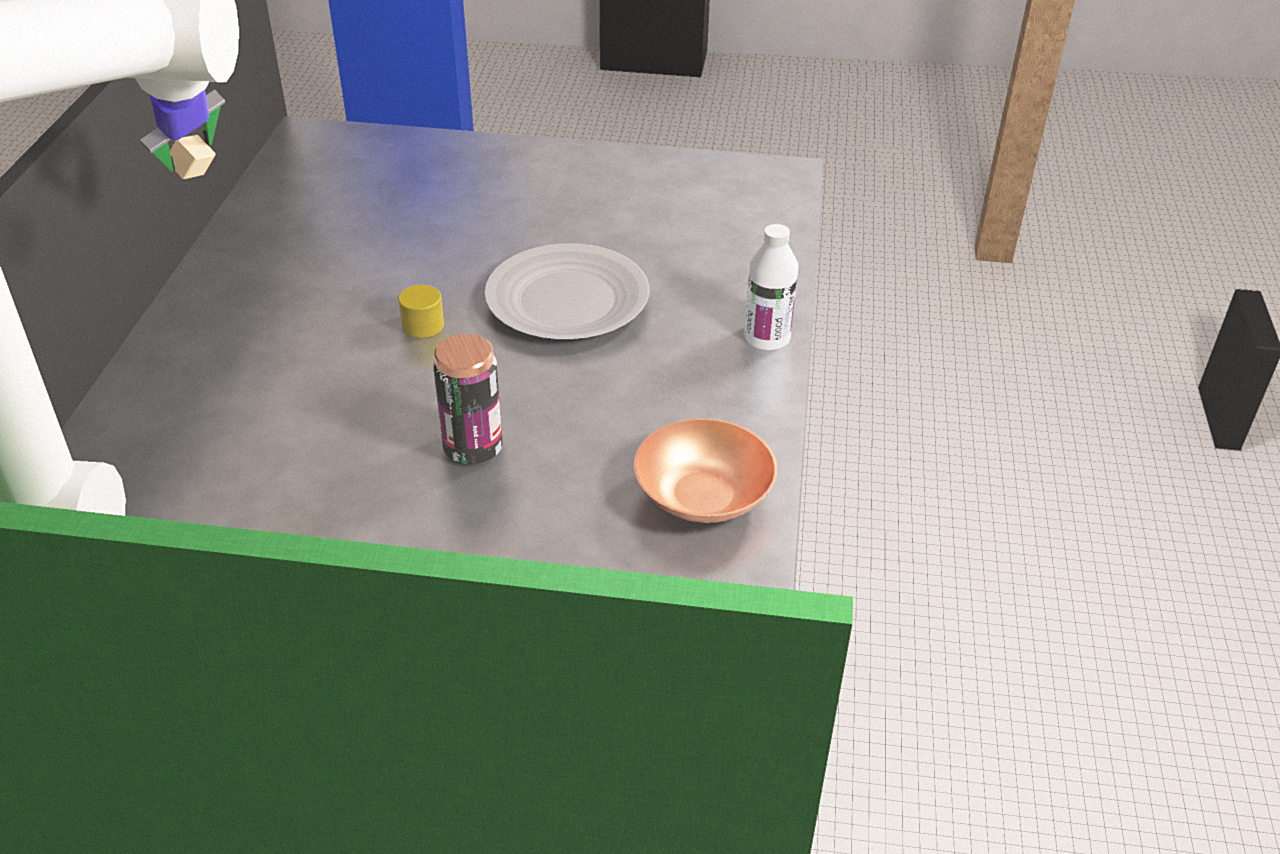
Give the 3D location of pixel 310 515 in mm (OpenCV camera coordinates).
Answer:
(-364, 98, 1446)

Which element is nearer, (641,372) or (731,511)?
(731,511)

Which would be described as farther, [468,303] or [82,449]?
[468,303]

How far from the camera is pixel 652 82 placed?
13.006 ft

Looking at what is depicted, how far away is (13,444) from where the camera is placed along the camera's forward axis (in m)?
1.07

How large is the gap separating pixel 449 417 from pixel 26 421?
0.49 m

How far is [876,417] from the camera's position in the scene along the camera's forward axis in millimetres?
2812

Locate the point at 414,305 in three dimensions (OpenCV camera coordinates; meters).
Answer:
(-0.286, -0.154, 1.663)

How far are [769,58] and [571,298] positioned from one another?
2589 mm

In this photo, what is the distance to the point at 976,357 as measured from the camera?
9.753 feet

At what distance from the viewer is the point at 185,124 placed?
4.395 ft

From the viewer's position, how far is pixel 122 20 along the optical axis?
3.592 ft

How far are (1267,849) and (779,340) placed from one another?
1175 mm

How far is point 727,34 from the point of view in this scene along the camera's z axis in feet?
13.39

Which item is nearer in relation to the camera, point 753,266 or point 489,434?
point 489,434

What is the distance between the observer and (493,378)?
1.45 m

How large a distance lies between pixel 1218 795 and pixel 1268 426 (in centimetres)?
99.7

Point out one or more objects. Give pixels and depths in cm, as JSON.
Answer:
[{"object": "jar", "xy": [468, 398], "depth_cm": 143.8}, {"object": "cylinder", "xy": [421, 311], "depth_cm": 166.0}]
